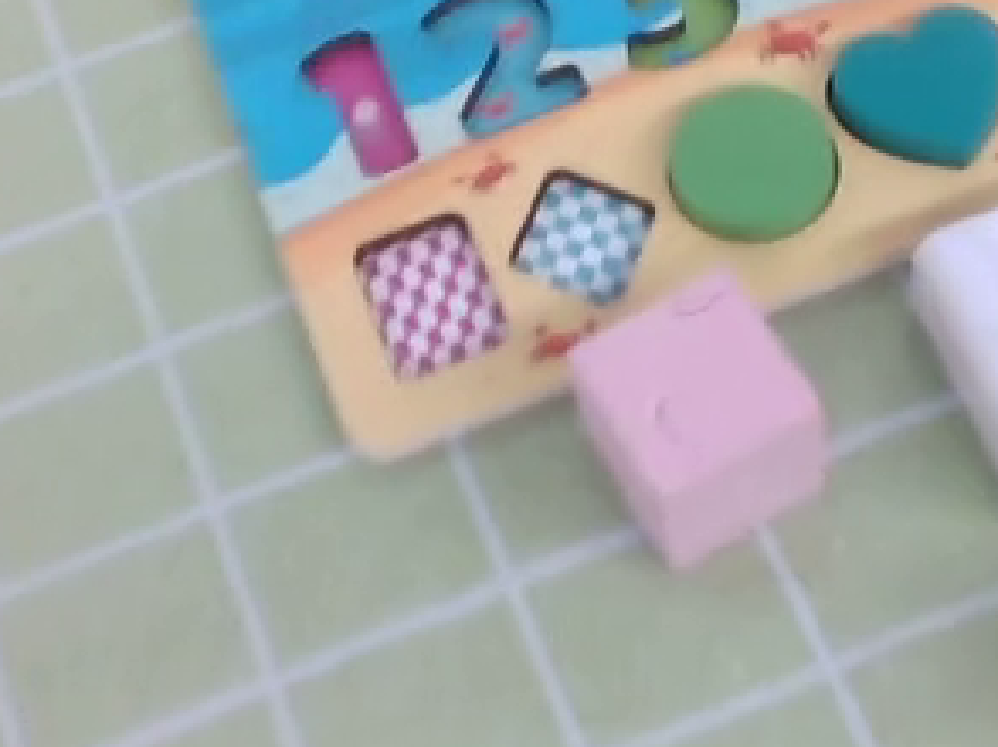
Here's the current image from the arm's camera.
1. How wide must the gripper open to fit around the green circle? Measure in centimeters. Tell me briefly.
3.4 cm wide.
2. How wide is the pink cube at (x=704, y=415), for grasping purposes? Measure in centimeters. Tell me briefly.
I'd put it at 3.9 cm.
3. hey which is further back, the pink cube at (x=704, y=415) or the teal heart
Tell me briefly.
It would be the teal heart.
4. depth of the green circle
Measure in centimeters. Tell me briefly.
42.3 cm or so.
